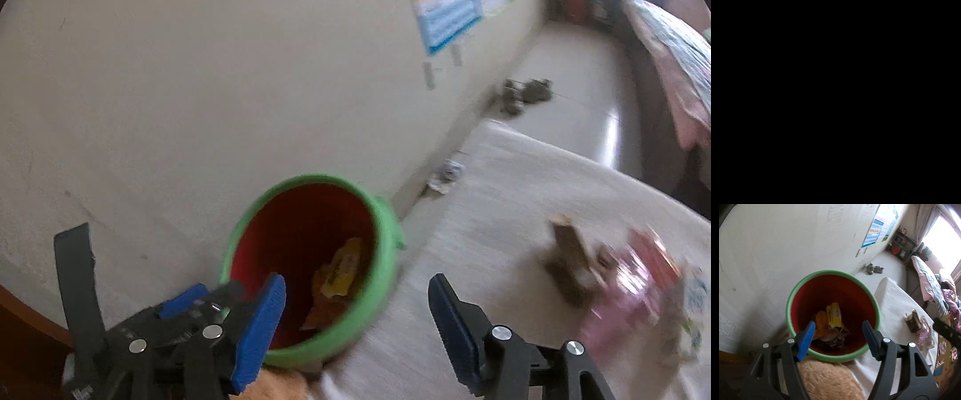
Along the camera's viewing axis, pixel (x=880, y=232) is 29.6 inches out.
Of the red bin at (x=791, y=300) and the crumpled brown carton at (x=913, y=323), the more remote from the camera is the crumpled brown carton.
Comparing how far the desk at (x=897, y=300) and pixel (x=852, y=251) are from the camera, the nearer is the desk at (x=897, y=300).
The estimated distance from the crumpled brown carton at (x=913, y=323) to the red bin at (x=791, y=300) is 15.9 inches.
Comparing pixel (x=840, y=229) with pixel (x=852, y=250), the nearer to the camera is pixel (x=840, y=229).
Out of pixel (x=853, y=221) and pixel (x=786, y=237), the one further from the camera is pixel (x=853, y=221).
